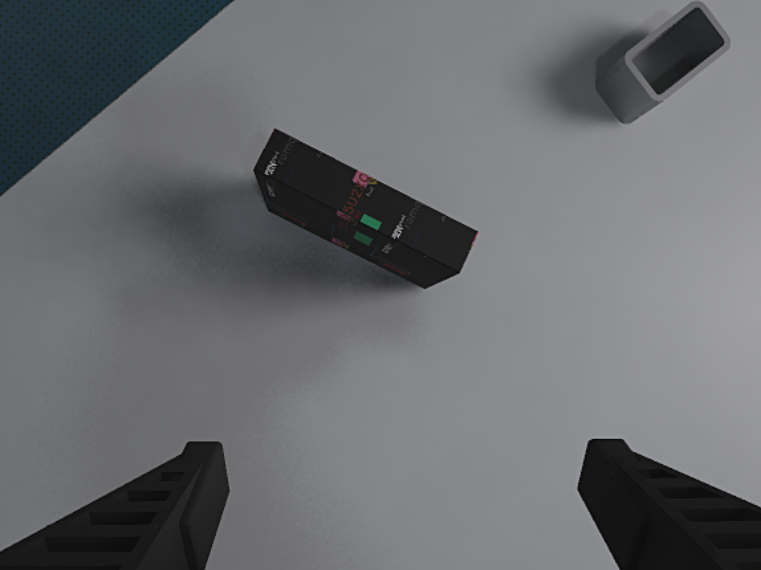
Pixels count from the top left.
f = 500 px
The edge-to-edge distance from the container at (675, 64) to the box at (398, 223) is 6.5 in.
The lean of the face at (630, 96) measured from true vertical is 0 deg.
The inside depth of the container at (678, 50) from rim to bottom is 1.2 in.
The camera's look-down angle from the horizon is 80 deg.
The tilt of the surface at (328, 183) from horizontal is 0 deg.
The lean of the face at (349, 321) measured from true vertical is 90 deg.
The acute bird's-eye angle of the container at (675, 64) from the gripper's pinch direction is 38 deg.
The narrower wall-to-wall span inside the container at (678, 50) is 1.2 in.
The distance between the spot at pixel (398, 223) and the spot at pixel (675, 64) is 10.5 in.
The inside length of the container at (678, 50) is 2.4 in.
